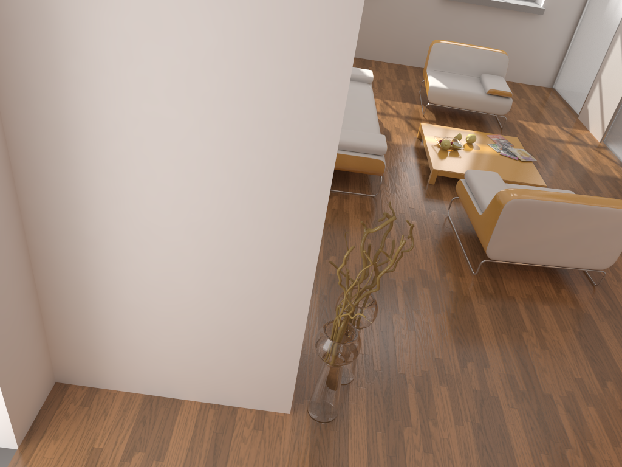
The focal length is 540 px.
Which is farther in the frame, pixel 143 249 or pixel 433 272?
pixel 433 272

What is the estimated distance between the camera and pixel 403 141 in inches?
211

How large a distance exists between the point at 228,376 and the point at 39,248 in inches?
38.3

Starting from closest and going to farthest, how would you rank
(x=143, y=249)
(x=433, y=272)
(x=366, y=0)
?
(x=143, y=249) < (x=433, y=272) < (x=366, y=0)

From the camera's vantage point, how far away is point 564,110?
6843 mm

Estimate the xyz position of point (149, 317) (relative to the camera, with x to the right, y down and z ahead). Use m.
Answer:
(-0.68, 0.35, 2.27)

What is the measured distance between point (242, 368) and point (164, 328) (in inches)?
15.6

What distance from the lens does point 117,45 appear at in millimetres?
1631

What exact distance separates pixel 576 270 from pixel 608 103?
3047 mm

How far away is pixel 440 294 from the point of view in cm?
348

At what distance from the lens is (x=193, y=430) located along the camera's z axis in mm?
2442

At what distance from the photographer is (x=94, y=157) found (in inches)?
73.0

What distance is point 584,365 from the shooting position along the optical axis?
10.3 feet

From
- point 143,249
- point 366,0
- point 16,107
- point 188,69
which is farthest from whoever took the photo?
point 366,0

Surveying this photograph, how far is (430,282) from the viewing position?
3.57m

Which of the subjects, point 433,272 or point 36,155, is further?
point 433,272

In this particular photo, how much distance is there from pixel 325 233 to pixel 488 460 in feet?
6.10

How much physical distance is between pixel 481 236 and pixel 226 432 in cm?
211

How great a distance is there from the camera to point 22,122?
180cm

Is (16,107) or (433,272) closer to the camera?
(16,107)

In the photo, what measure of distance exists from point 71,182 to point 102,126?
10.6 inches

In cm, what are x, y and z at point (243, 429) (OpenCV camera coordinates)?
(-31, 90, 248)

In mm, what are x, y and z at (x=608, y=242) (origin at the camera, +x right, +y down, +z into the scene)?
(1942, 57, 3510)
